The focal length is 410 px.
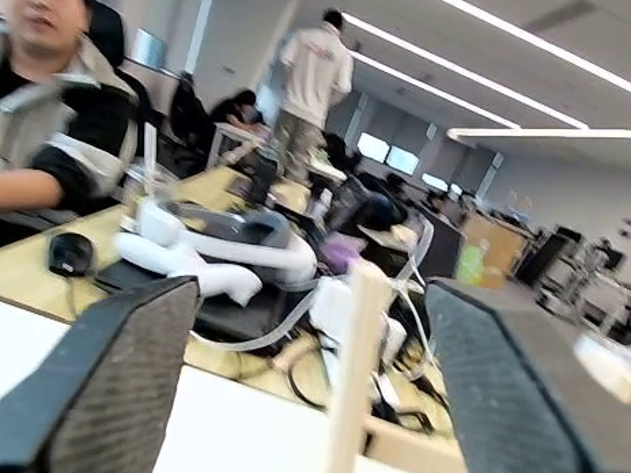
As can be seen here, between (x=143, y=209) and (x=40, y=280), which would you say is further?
(x=143, y=209)

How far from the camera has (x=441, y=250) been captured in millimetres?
806

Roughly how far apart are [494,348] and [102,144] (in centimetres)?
100.8

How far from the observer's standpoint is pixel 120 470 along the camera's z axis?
0.064m

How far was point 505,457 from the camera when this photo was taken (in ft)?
0.203

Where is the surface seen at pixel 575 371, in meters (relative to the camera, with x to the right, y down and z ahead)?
(0.038, 0.020, 0.058)

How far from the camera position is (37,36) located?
0.841 meters

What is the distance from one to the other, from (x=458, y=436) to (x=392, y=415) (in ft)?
1.527

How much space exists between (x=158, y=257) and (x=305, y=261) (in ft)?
0.792

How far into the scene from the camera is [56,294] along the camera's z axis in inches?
19.80

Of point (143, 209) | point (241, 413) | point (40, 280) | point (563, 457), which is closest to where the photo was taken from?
point (563, 457)

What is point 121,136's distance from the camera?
952 millimetres

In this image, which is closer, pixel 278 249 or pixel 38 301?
pixel 38 301

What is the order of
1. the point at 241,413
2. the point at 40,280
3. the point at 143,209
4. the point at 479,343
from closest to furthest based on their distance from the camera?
the point at 479,343 → the point at 241,413 → the point at 40,280 → the point at 143,209

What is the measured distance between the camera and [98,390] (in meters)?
0.059

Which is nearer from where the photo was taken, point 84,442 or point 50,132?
point 84,442

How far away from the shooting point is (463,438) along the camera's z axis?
0.076m

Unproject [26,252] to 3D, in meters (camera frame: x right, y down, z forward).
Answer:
(-0.397, 0.023, 0.568)

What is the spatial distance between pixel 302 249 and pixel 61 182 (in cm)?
50.7

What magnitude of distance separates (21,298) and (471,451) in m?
0.544

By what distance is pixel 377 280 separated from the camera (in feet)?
0.745

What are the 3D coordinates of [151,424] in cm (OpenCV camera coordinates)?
(-3.1, 3.5, 7.4)

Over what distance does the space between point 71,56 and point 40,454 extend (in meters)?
1.066
